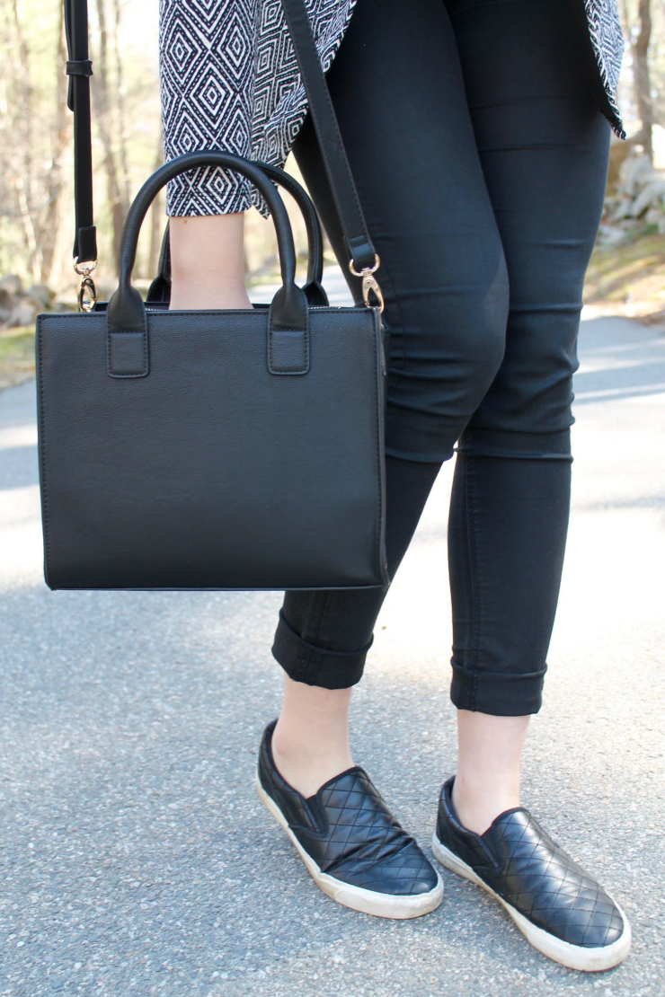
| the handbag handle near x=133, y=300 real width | 0.15 m |
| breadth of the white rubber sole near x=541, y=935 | 0.08 m |
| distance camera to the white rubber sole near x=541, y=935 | 1.27 m |
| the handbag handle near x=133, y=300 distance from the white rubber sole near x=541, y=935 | 0.67 m |
